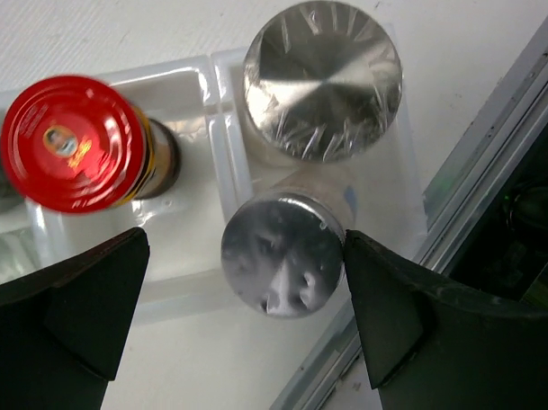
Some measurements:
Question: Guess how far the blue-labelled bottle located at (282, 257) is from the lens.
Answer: Roughly 14.3 cm

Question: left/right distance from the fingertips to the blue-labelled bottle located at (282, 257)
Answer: 1.6 cm right

